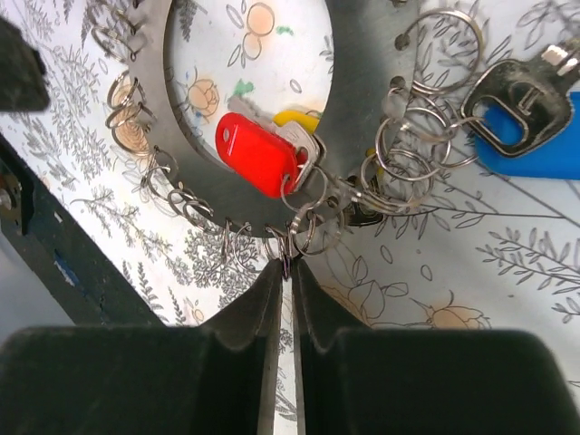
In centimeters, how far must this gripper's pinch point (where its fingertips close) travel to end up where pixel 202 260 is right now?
6.7

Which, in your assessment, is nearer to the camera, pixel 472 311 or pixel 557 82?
pixel 557 82

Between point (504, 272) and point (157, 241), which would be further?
point (157, 241)

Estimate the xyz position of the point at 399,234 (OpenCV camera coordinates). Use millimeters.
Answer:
(39, 5, 129)

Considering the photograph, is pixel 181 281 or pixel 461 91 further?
pixel 181 281

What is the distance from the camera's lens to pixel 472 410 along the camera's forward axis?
29 mm

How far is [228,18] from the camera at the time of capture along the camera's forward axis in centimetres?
14.1

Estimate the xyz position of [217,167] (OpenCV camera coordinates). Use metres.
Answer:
(-0.032, -0.024, 0.159)

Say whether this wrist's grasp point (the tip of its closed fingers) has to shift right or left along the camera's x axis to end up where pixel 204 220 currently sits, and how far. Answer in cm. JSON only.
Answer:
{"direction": "left", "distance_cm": 4.3}

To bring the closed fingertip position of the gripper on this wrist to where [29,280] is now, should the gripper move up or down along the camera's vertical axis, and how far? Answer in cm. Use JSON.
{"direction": "down", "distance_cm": 4.4}

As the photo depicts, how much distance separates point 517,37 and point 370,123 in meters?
0.044

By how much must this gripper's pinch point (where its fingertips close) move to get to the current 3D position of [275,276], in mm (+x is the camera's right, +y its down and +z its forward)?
(-4, 2, -16)

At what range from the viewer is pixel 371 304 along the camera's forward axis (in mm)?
145

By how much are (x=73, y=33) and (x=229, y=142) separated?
0.136 m

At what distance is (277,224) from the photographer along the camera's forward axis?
14.8cm

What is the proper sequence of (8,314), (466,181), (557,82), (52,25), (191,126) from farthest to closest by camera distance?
(8,314) → (52,25) → (191,126) → (466,181) → (557,82)

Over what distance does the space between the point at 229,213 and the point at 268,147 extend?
43mm

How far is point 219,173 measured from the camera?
0.159 m

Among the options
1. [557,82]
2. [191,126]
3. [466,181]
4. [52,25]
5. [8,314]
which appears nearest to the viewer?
[557,82]

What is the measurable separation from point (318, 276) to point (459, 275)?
48 mm

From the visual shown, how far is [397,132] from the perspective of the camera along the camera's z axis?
0.374 feet

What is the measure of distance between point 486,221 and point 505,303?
28 millimetres

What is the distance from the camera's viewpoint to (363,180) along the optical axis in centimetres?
12.3

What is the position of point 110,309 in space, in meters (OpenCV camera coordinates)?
(-0.147, 0.072, 0.288)

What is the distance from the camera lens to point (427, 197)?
0.119 meters

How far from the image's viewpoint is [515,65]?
0.093 metres
